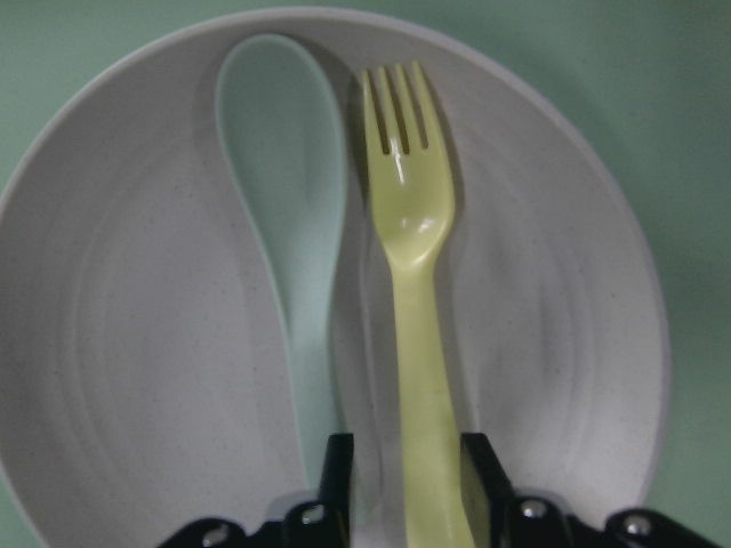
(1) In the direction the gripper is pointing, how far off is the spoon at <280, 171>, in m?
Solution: about 0.008 meters
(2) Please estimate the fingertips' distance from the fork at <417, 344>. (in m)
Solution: about 0.038 meters
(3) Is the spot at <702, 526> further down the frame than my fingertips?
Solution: yes
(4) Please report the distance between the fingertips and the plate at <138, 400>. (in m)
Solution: about 0.093 meters
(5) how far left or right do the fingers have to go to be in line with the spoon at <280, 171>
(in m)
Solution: left 0.038 meters
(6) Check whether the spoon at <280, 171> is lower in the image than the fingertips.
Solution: no
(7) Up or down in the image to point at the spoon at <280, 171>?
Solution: up
